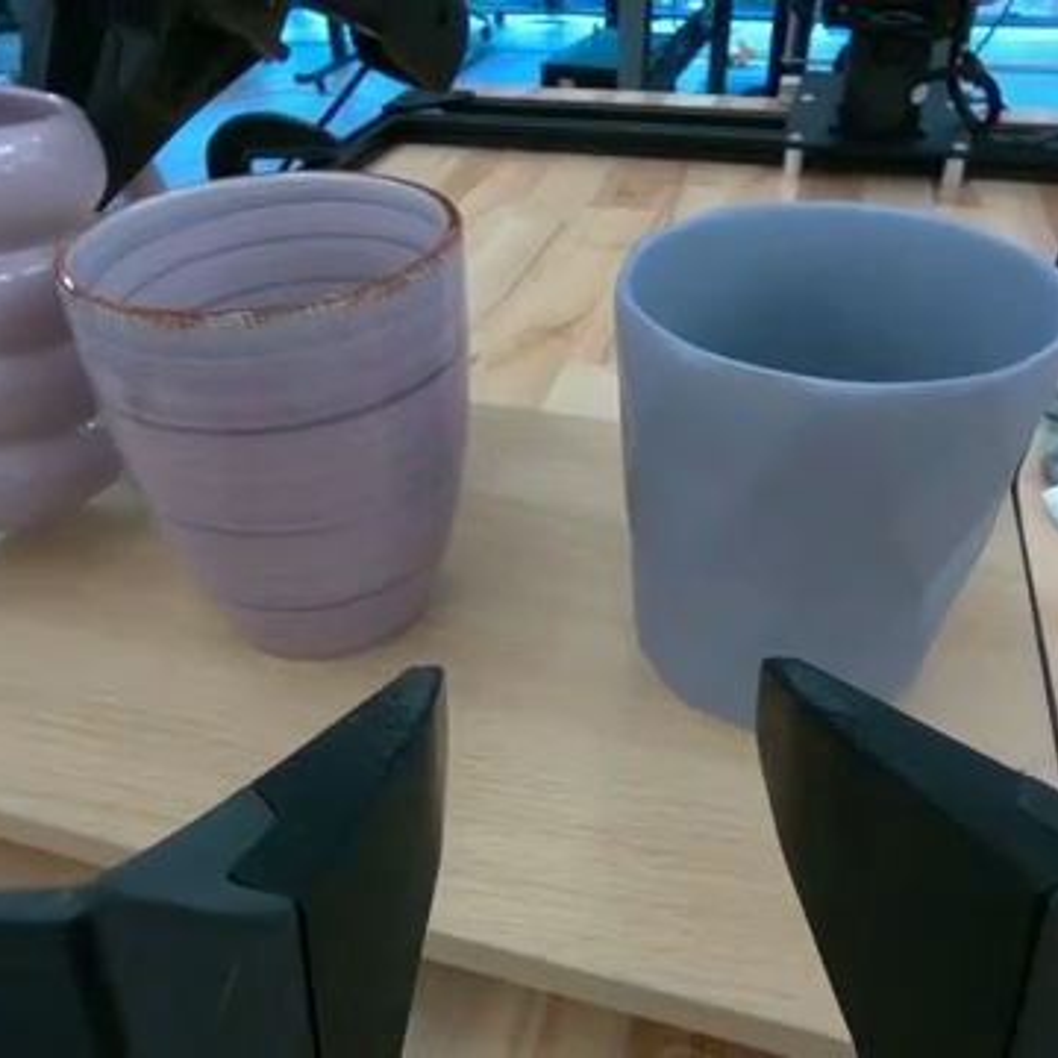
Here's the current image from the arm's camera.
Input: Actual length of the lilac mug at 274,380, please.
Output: It's about 11.8 cm long.
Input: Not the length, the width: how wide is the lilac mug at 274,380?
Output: Somewhere near 7.8 cm.
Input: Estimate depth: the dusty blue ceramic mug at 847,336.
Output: Roughly 23.1 cm from the viewpoint.
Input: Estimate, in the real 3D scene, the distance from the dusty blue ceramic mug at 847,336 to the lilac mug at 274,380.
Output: Around 13.7 cm, point to point.
